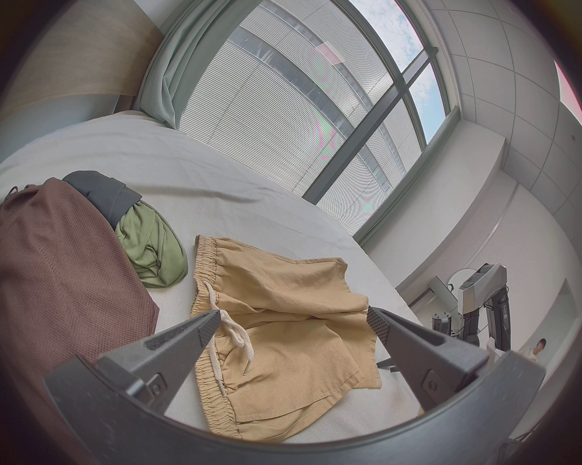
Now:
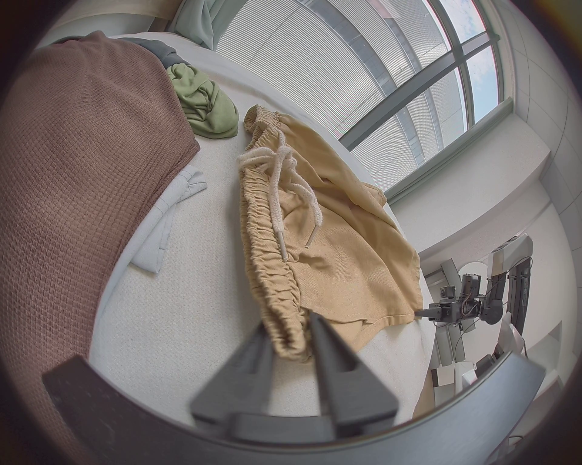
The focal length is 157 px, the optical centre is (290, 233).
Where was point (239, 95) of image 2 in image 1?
[191, 202]
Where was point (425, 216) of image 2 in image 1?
[402, 244]
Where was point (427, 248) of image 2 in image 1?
[411, 273]
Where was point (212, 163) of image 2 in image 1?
[170, 318]
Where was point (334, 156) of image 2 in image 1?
[263, 288]
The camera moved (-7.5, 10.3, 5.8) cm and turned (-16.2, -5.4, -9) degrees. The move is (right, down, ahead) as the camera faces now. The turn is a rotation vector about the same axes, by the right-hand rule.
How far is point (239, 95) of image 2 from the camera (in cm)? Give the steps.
In image 1: (191, 202)
Lens distortion: too large to triangulate
Depth ≈ 26.3 cm
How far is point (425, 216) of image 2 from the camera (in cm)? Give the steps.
In image 1: (402, 244)
Lens distortion: too large to triangulate
Depth ≈ 151.9 cm
